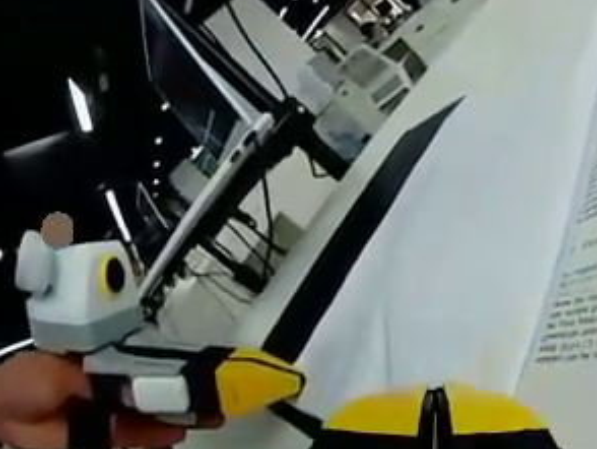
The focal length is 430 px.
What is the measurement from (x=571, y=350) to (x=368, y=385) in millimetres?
100

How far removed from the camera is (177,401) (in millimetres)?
219

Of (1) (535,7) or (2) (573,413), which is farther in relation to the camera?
(1) (535,7)

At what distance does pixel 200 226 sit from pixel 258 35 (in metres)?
4.56

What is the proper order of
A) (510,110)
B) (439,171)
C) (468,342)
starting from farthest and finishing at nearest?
(439,171)
(510,110)
(468,342)

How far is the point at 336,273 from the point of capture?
1.099ft

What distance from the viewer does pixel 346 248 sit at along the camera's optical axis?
1.167ft

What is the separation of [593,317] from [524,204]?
0.257ft

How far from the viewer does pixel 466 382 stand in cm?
12.2

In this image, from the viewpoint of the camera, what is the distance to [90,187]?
5.471ft

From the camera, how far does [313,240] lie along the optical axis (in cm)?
48.8

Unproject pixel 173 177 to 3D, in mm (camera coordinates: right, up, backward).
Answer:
(-1776, 617, -5836)

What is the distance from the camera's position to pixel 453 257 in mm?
184

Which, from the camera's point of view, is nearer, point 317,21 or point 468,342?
point 468,342

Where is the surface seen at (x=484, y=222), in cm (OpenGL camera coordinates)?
(8.3, 0.1, -18.1)

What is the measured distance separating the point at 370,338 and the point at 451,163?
0.449 ft

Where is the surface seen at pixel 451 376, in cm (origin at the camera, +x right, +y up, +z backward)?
(4.8, -5.2, -13.0)

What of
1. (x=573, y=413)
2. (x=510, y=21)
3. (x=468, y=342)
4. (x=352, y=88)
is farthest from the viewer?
(x=352, y=88)

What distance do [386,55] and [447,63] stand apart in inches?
106.64

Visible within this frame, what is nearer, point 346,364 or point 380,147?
point 346,364

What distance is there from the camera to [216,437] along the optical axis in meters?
0.32

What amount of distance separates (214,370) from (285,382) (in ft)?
0.14

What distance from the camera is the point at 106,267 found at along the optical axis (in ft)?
0.85
